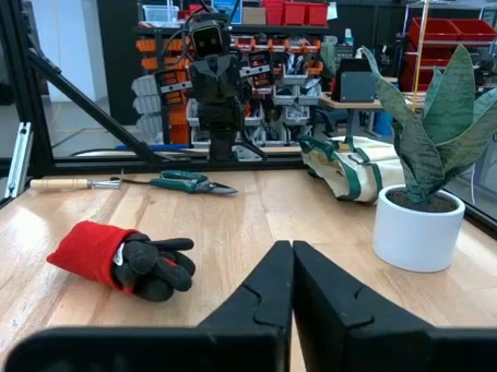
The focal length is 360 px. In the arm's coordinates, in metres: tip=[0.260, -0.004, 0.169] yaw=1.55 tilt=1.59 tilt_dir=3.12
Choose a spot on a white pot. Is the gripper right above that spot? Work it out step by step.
White pot: at (416, 235)
Where the gripper would land: below the image
Offset right in the image ~ 0.169 m
Offset up in the image ~ 0.260 m
Image right, in the arm's axes = (cos(yaw), sin(yaw)) = (cos(1.55), sin(1.55)) = (0.021, 1.000)
Image up, in the arm's axes = (-sin(yaw), cos(yaw)) = (-1.000, 0.021)
Move = offset right * image right + offset up * image up = 0.169 * (0.021, 1.000) + 0.260 * (-1.000, 0.021) = (-0.256, 0.174) m
Goal = tip + move = (0.260, -0.004) + (-0.256, 0.174) = (0.004, 0.170) m
Distance to move = sqrt((-0.256)**2 + 0.174**2) = 0.310 m
Lined up (within 0.02 m)? 0.310 >= 0.02, so no
